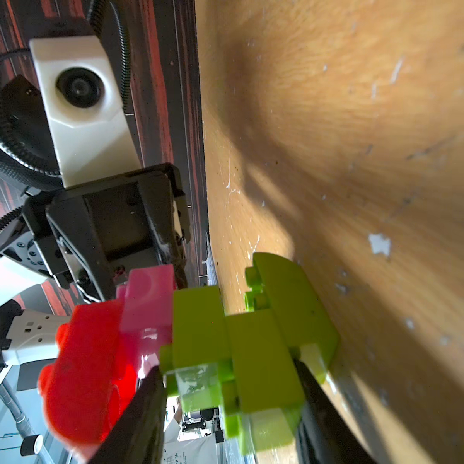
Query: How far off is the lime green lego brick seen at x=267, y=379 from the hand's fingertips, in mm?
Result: 26 mm
